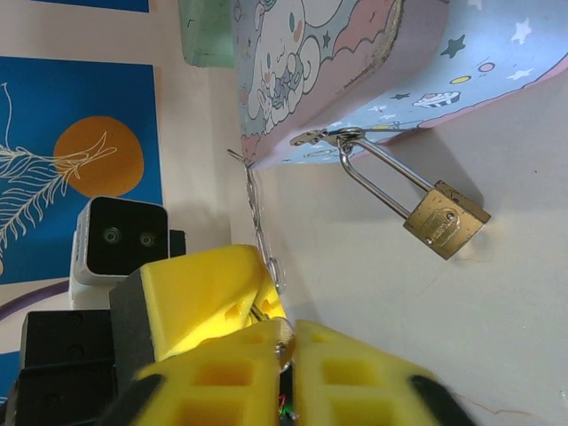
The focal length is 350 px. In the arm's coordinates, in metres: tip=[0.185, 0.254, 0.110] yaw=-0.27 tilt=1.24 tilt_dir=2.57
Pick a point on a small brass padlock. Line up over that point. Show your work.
Small brass padlock: at (446, 220)
Going straight down, the gripper lands at: (547, 290)
Offset right in the picture ≈ -0.034 m
Offset up in the picture ≈ 0.021 m
Picture right, in the arm's axes = (cos(yaw), sin(yaw)) = (cos(-0.27), sin(-0.27)) = (0.964, -0.267)
Picture up, in the arm's axes = (-sin(yaw), cos(yaw)) = (0.267, 0.964)
Move = offset right * picture right + offset up * picture up = -0.034 * (0.964, -0.267) + 0.021 * (0.267, 0.964) = (-0.027, 0.029) m
Goal = tip + move = (0.185, 0.254) + (-0.027, 0.029) = (0.158, 0.283) m
Length of the move = sqrt((-0.027)^2 + 0.029^2) = 0.040 m
Lined up before the move (within 0.02 m)? 0.040 >= 0.02, so no
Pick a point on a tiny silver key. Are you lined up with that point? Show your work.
Tiny silver key: at (284, 343)
Going straight down, the gripper lands at: (547, 290)
Offset right in the picture ≈ 0.012 m, ignoring height (the point only appears left of the landing spot because of the viewpoint)
Offset up in the picture ≈ 0.006 m, ignoring height (the point only appears below the landing spot because of the viewpoint)
Picture right, in the arm's axes = (cos(yaw), sin(yaw)) = (cos(-0.27), sin(-0.27)) = (0.964, -0.267)
Picture up, in the arm's axes = (-sin(yaw), cos(yaw)) = (0.267, 0.964)
Move = offset right * picture right + offset up * picture up = 0.012 * (0.964, -0.267) + 0.006 * (0.267, 0.964) = (0.013, 0.003) m
Goal = tip + move = (0.185, 0.254) + (0.013, 0.003) = (0.198, 0.257) m
Length of the move = sqrt(0.013^2 + 0.003^2) = 0.013 m
Lined up (within 0.02 m)? 0.013 < 0.02, so yes
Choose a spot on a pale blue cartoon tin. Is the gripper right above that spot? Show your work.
Pale blue cartoon tin: at (355, 53)
Going straight down, the gripper lands at: (547, 290)
Offset right in the picture ≈ -0.017 m
Offset up in the picture ≈ 0.078 m
Picture right, in the arm's axes = (cos(yaw), sin(yaw)) = (cos(-0.27), sin(-0.27)) = (0.964, -0.267)
Picture up, in the arm's axes = (-sin(yaw), cos(yaw)) = (0.267, 0.964)
Move = offset right * picture right + offset up * picture up = -0.017 * (0.964, -0.267) + 0.078 * (0.267, 0.964) = (0.004, 0.080) m
Goal = tip + move = (0.185, 0.254) + (0.004, 0.080) = (0.189, 0.334) m
Length of the move = sqrt(0.004^2 + 0.080^2) = 0.080 m
Lined up (within 0.02 m)? 0.080 >= 0.02, so no
